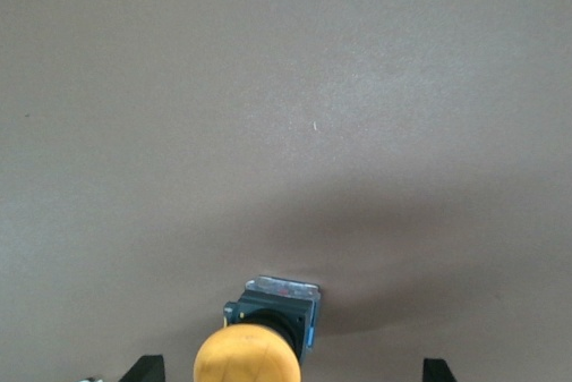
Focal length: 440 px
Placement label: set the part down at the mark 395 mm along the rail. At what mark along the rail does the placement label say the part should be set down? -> The label says the part should go at the 395 mm mark.
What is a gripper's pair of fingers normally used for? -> They are normally used for grasping and holding objects.
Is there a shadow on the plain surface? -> Yes, there is.
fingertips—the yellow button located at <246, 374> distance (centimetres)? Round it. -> ~2cm
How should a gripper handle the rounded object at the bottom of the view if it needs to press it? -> Push gently and straight on its center.
